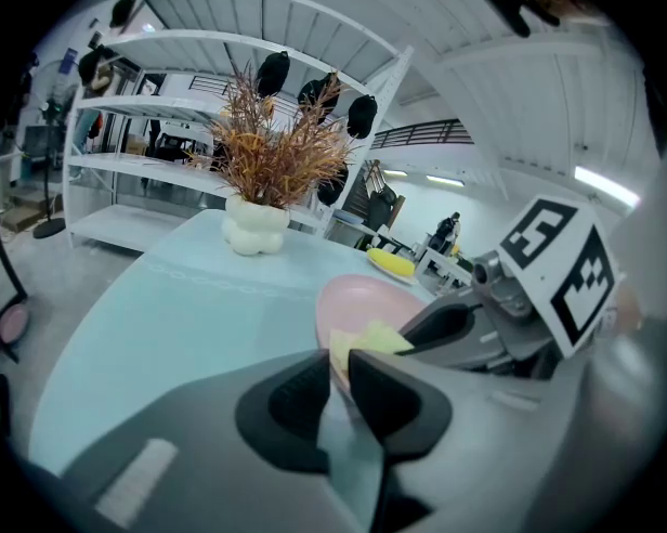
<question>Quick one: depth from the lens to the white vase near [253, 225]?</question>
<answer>About 21.8 centimetres from the camera.</answer>
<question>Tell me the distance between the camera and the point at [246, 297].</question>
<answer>The depth is 17.0 centimetres.</answer>
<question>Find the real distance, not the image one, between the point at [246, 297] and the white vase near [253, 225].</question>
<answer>The distance is about 10.6 centimetres.</answer>
